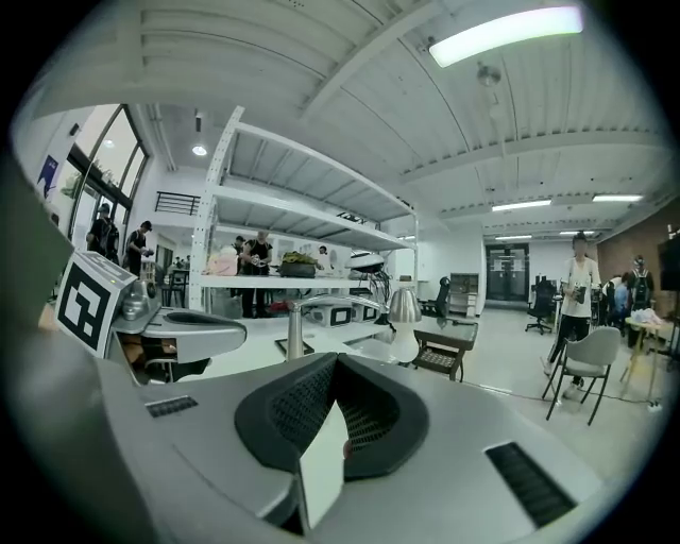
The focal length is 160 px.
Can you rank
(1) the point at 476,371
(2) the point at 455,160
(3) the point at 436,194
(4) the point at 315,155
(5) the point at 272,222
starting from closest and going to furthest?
(4) the point at 315,155 < (5) the point at 272,222 < (1) the point at 476,371 < (2) the point at 455,160 < (3) the point at 436,194

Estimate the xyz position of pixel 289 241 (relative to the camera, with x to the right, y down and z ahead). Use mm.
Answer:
(-1879, -1123, 5737)

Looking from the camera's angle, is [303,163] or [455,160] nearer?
[303,163]

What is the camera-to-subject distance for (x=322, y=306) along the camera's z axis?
1233mm

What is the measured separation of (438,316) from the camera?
2.436 metres

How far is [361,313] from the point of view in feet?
4.642

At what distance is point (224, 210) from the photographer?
0.838 meters

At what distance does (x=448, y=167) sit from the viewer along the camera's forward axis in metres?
1.794

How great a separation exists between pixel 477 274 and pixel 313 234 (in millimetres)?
4567

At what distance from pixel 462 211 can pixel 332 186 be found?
11.903 feet

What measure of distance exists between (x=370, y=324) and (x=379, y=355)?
0.549 meters

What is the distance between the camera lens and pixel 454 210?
3.337 metres

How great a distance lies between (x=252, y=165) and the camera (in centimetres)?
96.3

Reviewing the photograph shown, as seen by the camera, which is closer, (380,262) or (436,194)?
(380,262)

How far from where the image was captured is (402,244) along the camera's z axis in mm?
1526

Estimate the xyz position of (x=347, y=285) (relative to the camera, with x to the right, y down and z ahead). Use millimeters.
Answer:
(53, 91, 1079)

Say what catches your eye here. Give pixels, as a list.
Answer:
- grey chair (587, 360)

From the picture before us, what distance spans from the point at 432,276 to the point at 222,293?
5957 millimetres
